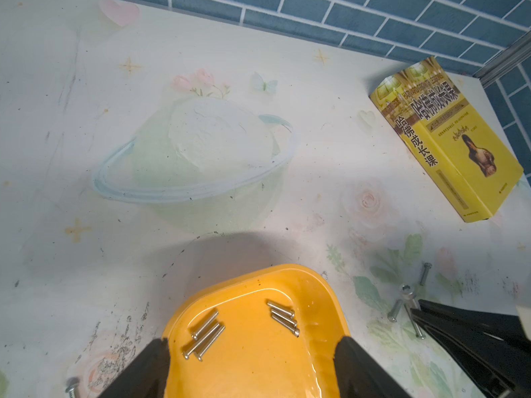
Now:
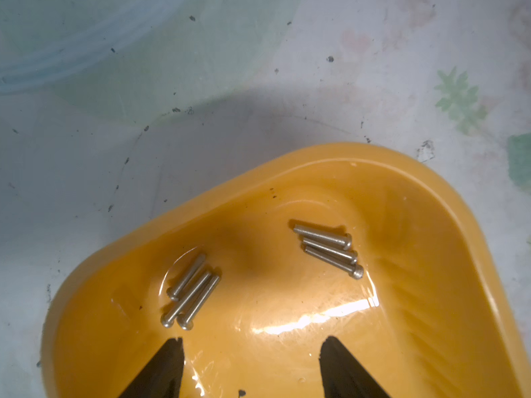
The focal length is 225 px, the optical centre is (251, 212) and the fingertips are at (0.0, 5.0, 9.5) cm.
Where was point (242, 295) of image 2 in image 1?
[235, 340]
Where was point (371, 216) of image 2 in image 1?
[303, 302]
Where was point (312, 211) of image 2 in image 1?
[277, 295]
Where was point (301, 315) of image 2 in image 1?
[266, 358]
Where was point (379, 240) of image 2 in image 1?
[306, 315]
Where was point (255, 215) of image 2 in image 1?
[248, 293]
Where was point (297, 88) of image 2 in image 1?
[273, 236]
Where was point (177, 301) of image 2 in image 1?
[197, 339]
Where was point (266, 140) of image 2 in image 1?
[257, 256]
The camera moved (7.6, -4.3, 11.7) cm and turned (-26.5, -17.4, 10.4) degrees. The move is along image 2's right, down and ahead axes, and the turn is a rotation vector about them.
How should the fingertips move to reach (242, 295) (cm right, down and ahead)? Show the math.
In image 1: (235, 340)
Lens distortion: small
With the camera's turn undone = (235, 340) rotated by (26.5, 17.4, -10.4) degrees = (315, 221)
Shift in y = 221 - 295 = -74 px
Pixels from centre = 221 - 212 = 9 px
Depth = (focal length × move down - pixels from centre × move ahead) / shift = (225 × (-4.3) - 9 × 11.7) / (-74) = (-967.5 - 105.3) / (-74) = -1072.8 / (-74) = 14.5 cm
Right of the camera ≈ -0.6 cm
Down from the camera ≈ 5.0 cm
Offset = (right, down, depth) - fingertips = (-0.6, 5.0, 14.5) - (0.0, 5.0, 9.5) = (-0.6, 0.0, 5.0) cm
Between the fingers? no
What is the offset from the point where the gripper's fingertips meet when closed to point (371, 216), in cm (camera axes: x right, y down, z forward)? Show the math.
In image 1: (303, 302)
Lens distortion: small, but non-square pixels can throw off triangulation
Depth by eye ≈ 12.3 cm
Right of the camera = (x - centre x) × depth / focal length = (371 - 251) × 12.3 / 225 = 6.6 cm
Down from the camera = (y - centre y) × depth / focal length = (216 - 212) × 12.3 / 225 = 0.2 cm
Offset = (right, down, depth) - fingertips = (6.6, 0.2, 12.3) - (0.0, 5.0, 9.5) = (6.6, -4.8, 2.8) cm
Between the fingers? no
